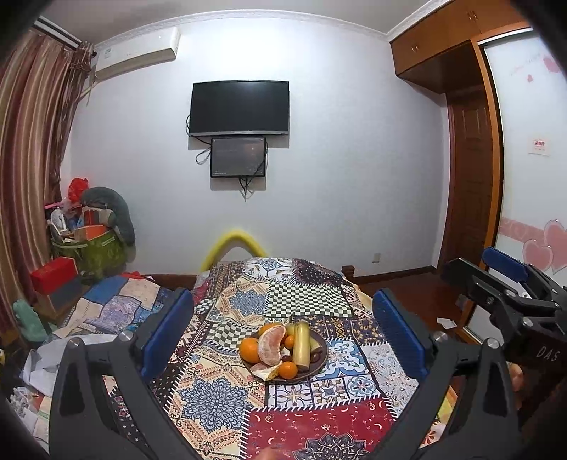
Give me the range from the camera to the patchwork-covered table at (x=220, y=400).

29 centimeters

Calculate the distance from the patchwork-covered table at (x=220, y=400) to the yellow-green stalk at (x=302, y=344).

20 centimeters

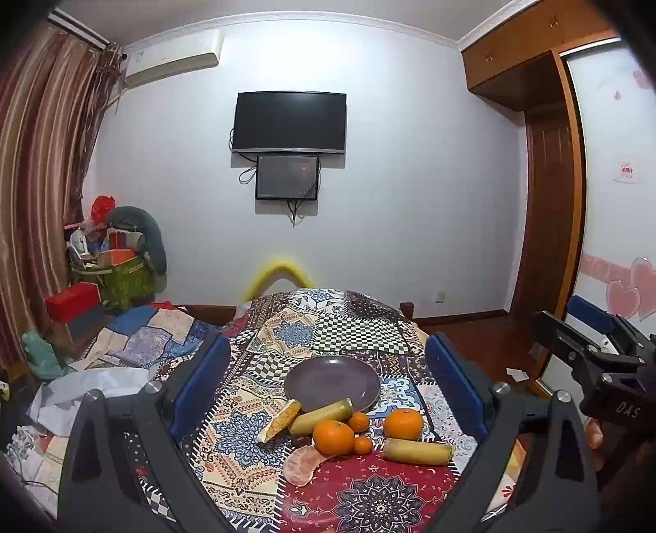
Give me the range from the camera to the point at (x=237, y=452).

28 centimeters

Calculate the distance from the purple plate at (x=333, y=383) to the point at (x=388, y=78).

193 centimeters

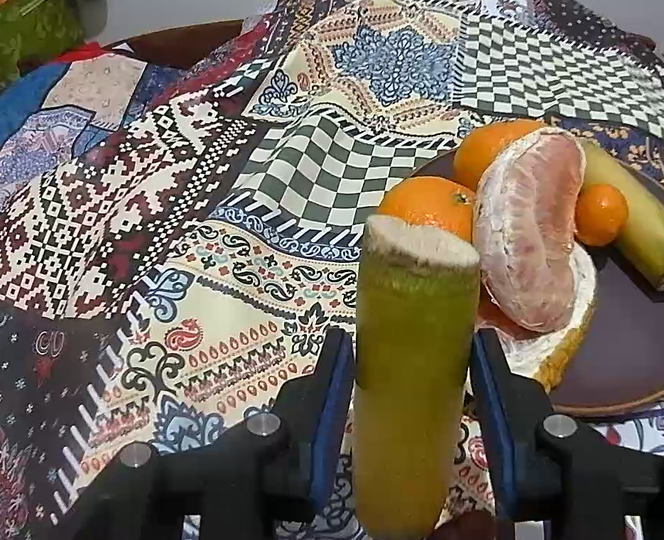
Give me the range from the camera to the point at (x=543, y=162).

17 centimeters

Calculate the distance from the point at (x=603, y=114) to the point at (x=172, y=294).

35 centimeters

